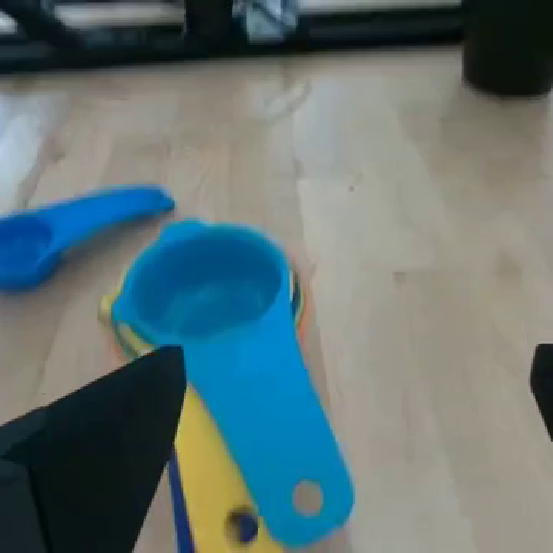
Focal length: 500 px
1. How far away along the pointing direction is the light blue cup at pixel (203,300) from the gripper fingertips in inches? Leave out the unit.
4.0
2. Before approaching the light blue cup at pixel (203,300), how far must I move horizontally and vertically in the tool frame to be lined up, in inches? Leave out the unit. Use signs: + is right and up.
(-2.2, -1.1)
